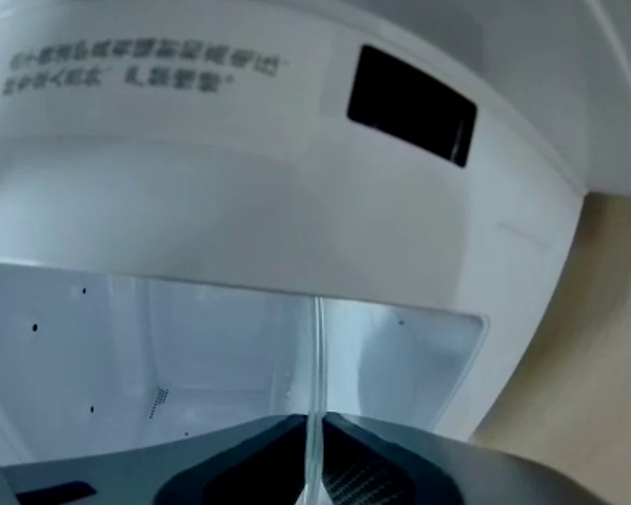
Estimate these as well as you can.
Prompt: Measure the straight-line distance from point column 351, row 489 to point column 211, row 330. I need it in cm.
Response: 25.2cm.

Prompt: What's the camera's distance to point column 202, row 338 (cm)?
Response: 26.4cm.

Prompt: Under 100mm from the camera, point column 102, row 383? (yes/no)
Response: No.

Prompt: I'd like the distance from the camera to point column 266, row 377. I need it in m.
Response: 0.277m.

